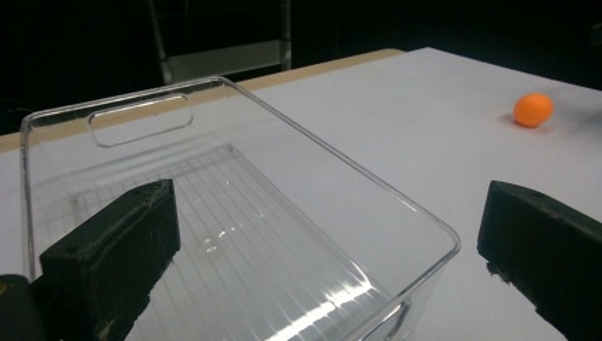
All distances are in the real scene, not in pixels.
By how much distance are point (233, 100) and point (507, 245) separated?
0.263 meters

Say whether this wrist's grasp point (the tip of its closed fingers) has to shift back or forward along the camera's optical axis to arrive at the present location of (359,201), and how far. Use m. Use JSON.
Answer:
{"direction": "forward", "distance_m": 0.080}

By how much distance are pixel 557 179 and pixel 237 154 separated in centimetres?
32.9

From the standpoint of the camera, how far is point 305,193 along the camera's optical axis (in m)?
0.259

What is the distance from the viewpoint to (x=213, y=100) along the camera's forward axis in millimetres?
306

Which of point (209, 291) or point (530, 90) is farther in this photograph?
point (530, 90)

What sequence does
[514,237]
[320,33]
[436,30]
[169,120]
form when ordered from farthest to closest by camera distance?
[320,33] > [436,30] > [169,120] > [514,237]

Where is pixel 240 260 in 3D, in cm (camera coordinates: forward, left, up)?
(22.1, 4.3, -6.5)

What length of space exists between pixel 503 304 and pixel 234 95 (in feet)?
0.866

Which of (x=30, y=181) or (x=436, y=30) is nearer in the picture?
(x=30, y=181)

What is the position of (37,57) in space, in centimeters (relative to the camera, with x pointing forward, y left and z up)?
(118.4, 102.0, 43.8)

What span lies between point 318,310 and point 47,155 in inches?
9.98

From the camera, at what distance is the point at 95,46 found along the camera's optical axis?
1197 millimetres

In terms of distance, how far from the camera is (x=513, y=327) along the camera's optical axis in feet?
0.614

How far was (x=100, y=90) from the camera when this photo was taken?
4.226 feet

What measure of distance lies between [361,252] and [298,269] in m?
0.047

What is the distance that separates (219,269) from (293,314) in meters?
0.061

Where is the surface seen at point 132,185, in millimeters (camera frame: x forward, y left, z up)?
(291, 160, -14)

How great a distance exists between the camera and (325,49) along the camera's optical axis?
6.631 feet

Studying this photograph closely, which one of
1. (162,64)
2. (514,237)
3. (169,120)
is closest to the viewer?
(514,237)

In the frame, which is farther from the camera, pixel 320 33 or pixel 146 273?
pixel 320 33

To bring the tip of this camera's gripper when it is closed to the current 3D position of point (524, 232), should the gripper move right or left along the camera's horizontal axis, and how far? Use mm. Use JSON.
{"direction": "right", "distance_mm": 39}

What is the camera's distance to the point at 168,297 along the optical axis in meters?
0.197

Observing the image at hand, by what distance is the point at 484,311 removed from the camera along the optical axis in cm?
19.5

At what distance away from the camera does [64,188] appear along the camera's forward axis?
273 mm

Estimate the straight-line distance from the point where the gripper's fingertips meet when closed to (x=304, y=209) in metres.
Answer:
0.154

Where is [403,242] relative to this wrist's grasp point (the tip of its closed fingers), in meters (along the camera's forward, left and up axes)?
(0.061, -0.049, -0.033)
